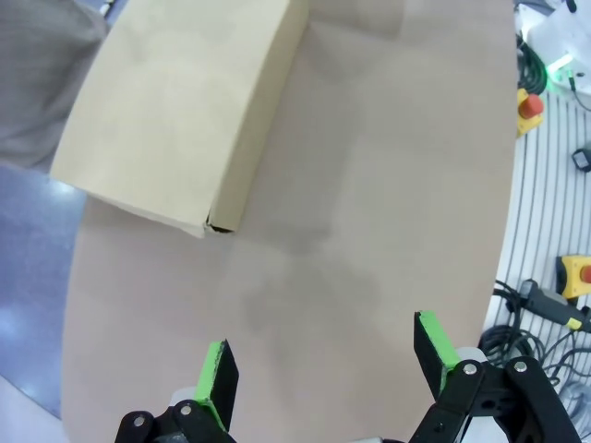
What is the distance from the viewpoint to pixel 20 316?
1304 mm

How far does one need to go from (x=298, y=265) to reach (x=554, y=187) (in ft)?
1.76

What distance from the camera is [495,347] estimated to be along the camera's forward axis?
500mm

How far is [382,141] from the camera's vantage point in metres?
0.42

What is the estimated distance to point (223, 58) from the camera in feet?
0.99

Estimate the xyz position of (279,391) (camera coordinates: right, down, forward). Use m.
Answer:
(-0.031, 0.202, 0.411)

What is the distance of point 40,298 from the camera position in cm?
130.3

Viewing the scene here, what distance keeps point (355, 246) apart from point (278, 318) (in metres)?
0.13

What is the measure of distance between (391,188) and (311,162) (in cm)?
10.9

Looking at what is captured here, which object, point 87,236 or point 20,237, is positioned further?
point 20,237

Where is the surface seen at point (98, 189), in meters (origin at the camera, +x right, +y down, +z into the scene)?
(-0.210, -0.051, 0.297)

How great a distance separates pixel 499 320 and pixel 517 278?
3.37 inches

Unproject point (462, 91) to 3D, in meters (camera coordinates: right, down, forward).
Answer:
(0.233, -0.216, 0.417)

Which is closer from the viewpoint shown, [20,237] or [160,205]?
[160,205]

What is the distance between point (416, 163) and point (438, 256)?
0.408 feet

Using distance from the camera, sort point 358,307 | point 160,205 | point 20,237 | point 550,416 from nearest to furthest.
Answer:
point 550,416
point 160,205
point 358,307
point 20,237

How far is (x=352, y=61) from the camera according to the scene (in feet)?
1.39

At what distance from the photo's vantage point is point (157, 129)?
0.30m

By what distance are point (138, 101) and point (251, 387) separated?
1.226 ft

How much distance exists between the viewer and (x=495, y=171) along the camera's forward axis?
41.1 cm

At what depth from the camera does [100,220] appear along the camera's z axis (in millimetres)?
427

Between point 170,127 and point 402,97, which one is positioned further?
point 402,97

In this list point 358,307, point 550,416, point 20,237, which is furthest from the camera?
point 20,237
